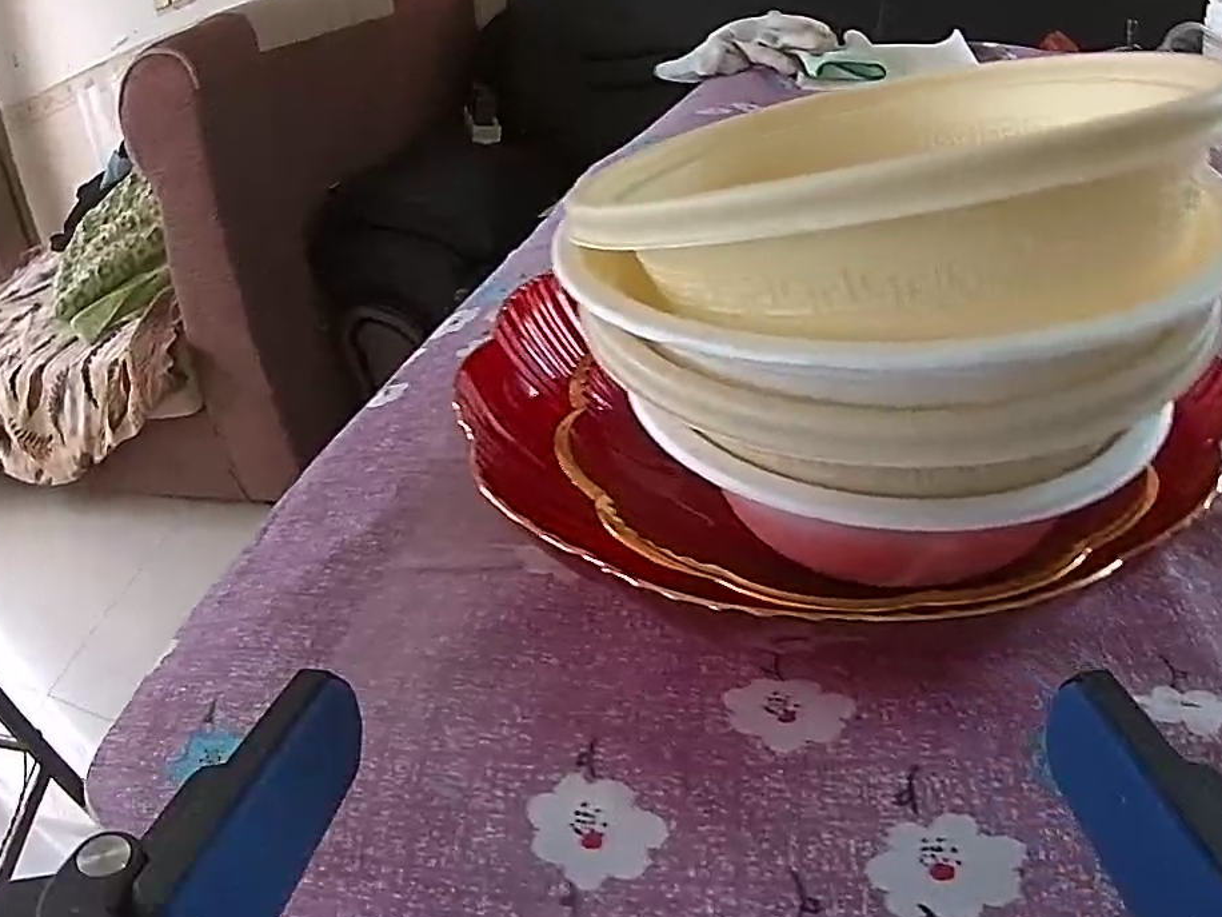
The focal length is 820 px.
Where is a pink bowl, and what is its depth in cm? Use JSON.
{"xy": [845, 551], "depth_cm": 16.0}
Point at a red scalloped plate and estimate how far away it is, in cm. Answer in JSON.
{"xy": [563, 455], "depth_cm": 20.4}
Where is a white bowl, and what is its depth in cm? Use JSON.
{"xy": [845, 371], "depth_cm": 11.8}
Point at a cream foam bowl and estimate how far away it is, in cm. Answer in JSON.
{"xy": [1015, 196], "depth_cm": 9.7}
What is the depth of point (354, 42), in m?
1.333
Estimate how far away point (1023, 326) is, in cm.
11.4
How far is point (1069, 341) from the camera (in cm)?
10.9
